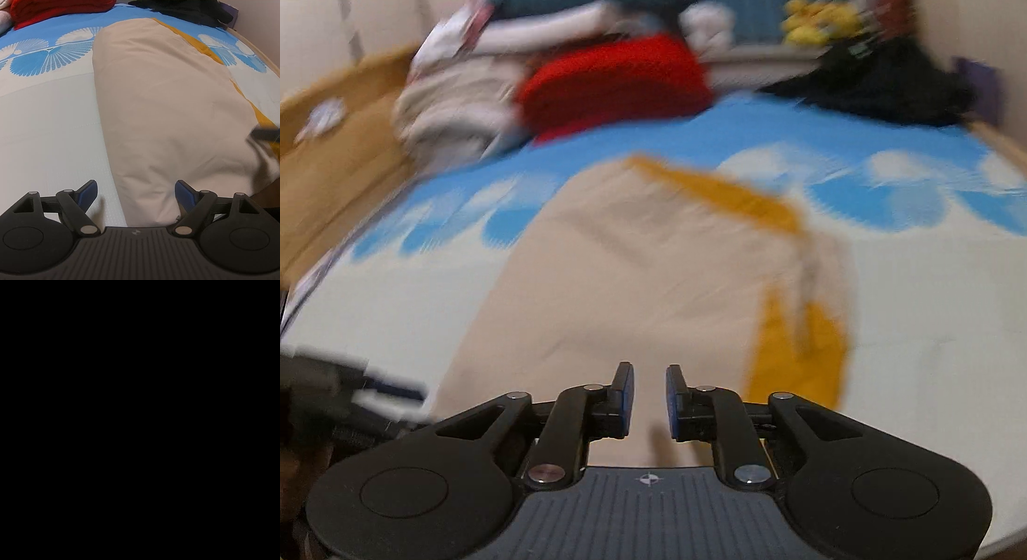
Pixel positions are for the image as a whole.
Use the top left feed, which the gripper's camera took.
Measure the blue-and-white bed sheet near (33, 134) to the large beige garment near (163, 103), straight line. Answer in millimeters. Around 204 millimeters
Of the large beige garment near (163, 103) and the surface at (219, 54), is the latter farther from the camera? Yes
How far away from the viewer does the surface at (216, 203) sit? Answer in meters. Around 0.086 meters
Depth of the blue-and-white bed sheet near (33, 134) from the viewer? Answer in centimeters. Around 21.5 centimeters
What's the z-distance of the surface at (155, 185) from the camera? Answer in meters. Around 0.142 meters
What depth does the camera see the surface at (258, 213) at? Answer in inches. Around 2.5 inches
